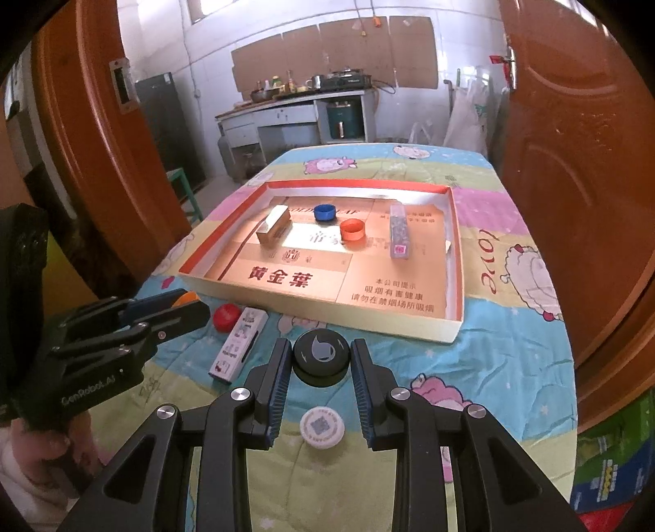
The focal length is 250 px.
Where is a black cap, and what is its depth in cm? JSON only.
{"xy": [321, 353], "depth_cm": 11.8}
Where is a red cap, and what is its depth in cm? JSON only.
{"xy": [226, 316], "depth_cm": 23.5}
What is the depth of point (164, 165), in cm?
205.9
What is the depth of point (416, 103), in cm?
152.1
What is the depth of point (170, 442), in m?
0.052
